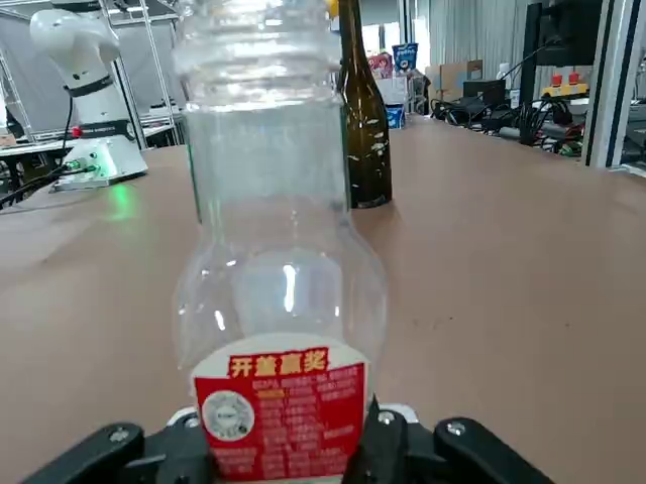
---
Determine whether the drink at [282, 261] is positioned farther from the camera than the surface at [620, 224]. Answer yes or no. No
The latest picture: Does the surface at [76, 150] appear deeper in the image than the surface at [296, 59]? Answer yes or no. Yes
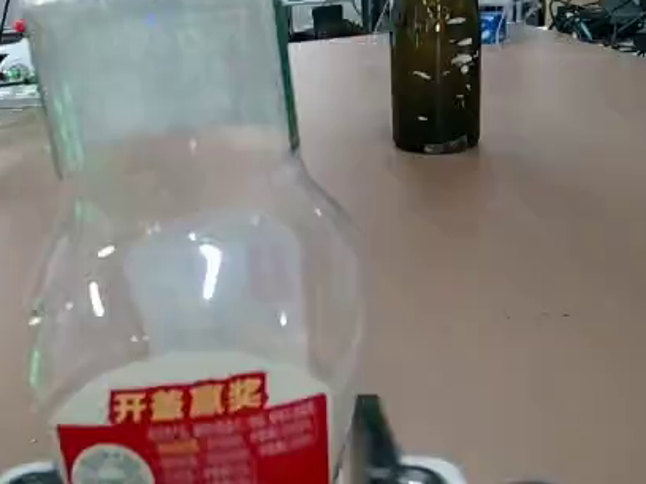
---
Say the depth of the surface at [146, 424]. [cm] Looks like 8.9 centimetres.
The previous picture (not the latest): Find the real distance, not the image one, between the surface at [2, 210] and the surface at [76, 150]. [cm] Straight line: 21.5 centimetres.
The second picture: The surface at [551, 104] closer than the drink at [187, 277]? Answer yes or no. No
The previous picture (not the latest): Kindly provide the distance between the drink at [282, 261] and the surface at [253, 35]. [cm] About 5.0 centimetres.
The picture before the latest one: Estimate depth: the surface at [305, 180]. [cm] The surface at [305, 180] sits about 9.1 centimetres away.
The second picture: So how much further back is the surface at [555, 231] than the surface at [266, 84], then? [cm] It's 32.5 centimetres farther away.
